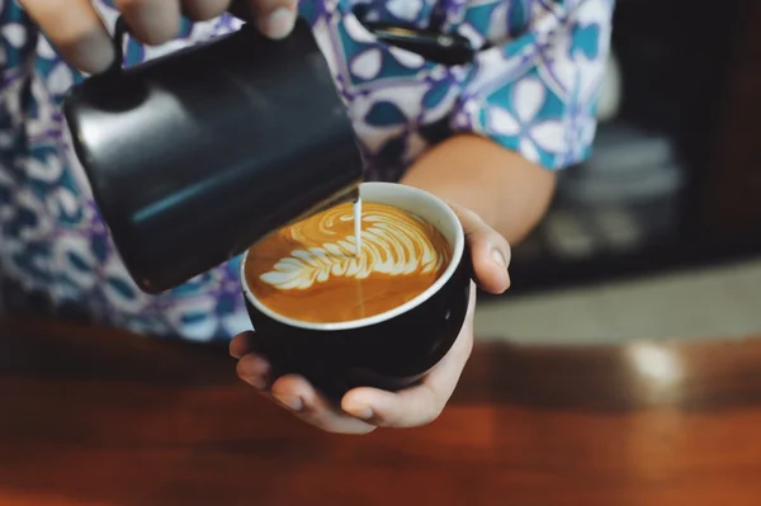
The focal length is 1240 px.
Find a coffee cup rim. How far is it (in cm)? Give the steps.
Pixel: (398, 308)
Opposite edges: (272, 318), (462, 230)
Apparent size = √((462 − 272)² + (318 − 230)²) = 209 px
Physical size ≈ 9.9 cm
Distance from the camera = focal length × physical size ÷ apparent size = 1240 × 9.9 ÷ 209 = 58.7 cm
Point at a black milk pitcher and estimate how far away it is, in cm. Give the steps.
Pixel: (211, 149)
Opposite edges: (94, 192), (343, 103)
Apparent size = √((343 − 94)² + (192 − 103)²) = 264 px
Physical size ≈ 11.1 cm
Distance from the camera = focal length × physical size ÷ apparent size = 1240 × 11.1 ÷ 264 = 52.1 cm
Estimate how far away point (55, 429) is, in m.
0.730
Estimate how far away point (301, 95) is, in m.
0.528
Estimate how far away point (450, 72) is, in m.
0.749
